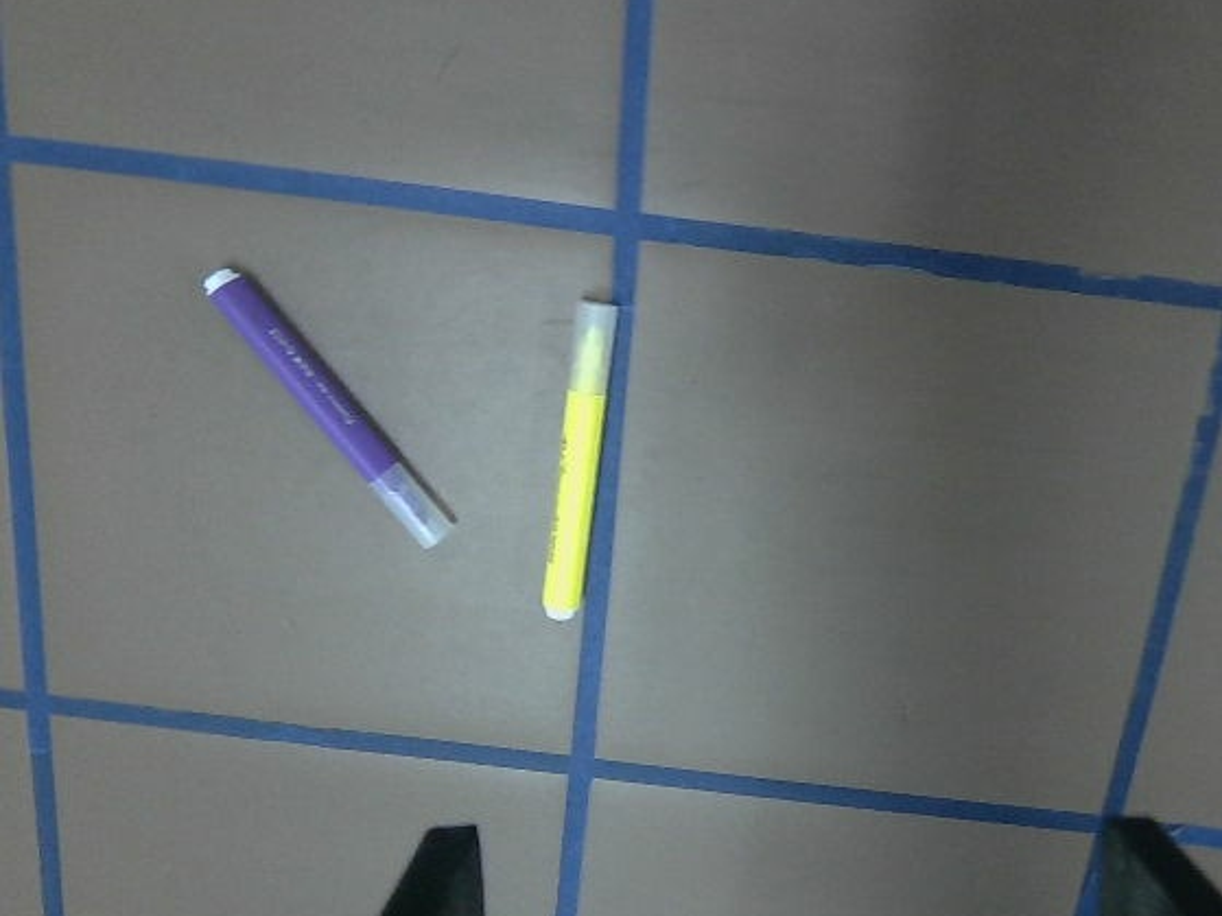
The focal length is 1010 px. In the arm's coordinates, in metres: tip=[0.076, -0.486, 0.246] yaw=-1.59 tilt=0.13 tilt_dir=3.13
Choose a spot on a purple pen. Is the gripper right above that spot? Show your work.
Purple pen: pixel (254, 318)
Where the gripper would land: (738, 467)
Offset right in the image ≈ -0.187 m
Offset up in the image ≈ 0.065 m
Image right, in the arm's axes = (cos(yaw), sin(yaw)) = (cos(-1.59), sin(-1.59)) = (-0.019, -1.000)
Image up, in the arm's axes = (-sin(yaw), cos(yaw)) = (1.000, -0.019)
Move = offset right × image right + offset up × image up = -0.187 × (-0.019, -1.000) + 0.065 × (1.000, -0.019) = (0.069, 0.186) m
Goal = tip + move = (0.076, -0.486) + (0.069, 0.186) = (0.145, -0.300) m
Distance to move = √(0.069² + 0.186²) = 0.198 m
Lined up (within 0.02 m)? 0.198 ≥ 0.02, so no
